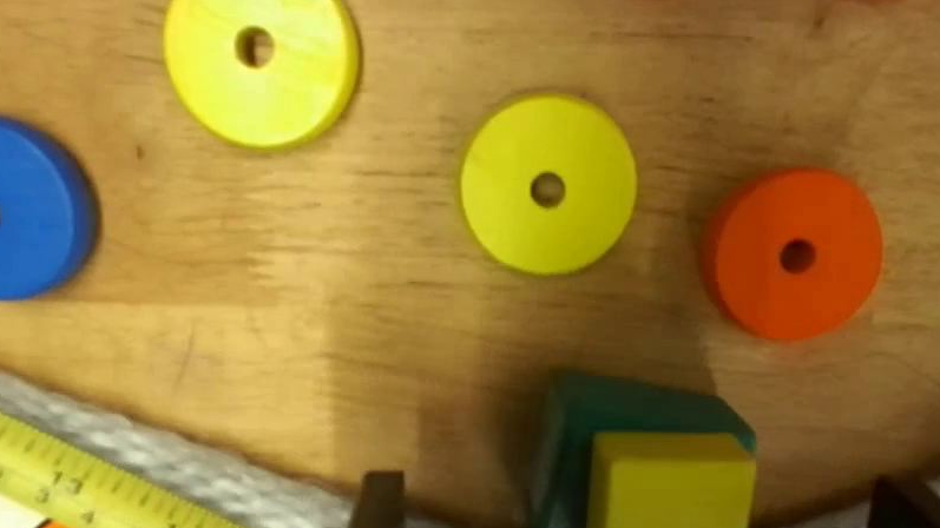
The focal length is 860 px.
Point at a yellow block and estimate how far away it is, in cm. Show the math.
Pixel: (675, 481)
Opposite edges: (589, 521), (748, 524)
Apparent size = √((748 − 589)² + (524 − 521)²) = 159 px
True size ≈ 3.1 cm
Depth = focal length × true size / apparent size = 860 × 3.1 / 159 = 16.8 cm
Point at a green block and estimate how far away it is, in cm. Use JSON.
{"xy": [596, 404], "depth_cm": 18.2}
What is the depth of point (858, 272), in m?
0.180
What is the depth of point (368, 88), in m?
0.179
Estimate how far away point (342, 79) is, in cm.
17.0
